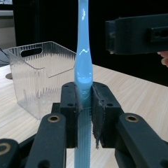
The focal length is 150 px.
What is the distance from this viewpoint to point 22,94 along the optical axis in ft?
0.918

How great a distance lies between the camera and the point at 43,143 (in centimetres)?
5.3

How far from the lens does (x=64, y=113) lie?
0.072 meters

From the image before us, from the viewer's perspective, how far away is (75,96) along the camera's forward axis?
82mm

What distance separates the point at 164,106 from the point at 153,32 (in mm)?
324

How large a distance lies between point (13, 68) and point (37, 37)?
3.809 feet

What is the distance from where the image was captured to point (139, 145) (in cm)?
5.3

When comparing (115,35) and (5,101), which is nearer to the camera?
(115,35)

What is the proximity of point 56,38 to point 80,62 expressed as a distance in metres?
1.267

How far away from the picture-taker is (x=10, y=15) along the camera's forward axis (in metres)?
1.537

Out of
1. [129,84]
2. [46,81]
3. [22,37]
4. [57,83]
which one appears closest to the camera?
[46,81]

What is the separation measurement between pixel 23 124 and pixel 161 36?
251 millimetres

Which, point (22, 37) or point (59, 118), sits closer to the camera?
point (59, 118)

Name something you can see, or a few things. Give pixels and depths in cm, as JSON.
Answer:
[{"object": "handle", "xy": [83, 75], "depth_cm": 8.6}]

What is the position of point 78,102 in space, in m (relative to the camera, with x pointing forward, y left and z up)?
(0.087, 0.004, -0.011)

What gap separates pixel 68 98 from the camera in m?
0.078

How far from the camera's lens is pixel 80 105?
0.089 metres

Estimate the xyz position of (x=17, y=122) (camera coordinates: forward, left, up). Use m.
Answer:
(0.269, 0.123, -0.070)
